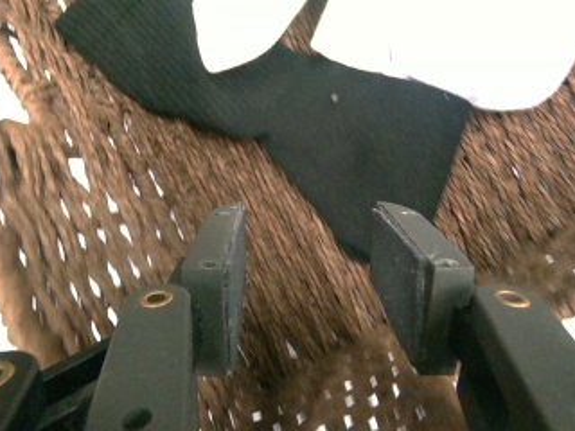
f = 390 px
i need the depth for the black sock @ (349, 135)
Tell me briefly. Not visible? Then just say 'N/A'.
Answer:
194 mm.
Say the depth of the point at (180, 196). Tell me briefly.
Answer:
Around 200 mm.
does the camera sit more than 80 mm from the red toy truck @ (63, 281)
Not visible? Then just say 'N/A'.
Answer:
N/A
